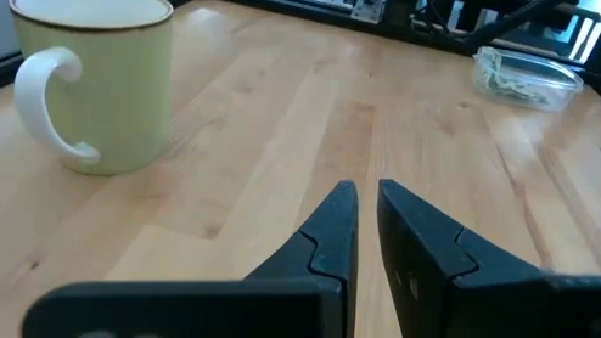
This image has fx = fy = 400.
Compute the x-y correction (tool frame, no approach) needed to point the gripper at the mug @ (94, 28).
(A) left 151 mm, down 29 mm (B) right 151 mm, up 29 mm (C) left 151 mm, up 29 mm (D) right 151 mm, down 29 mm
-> (C)
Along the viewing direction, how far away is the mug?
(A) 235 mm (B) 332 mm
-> (A)
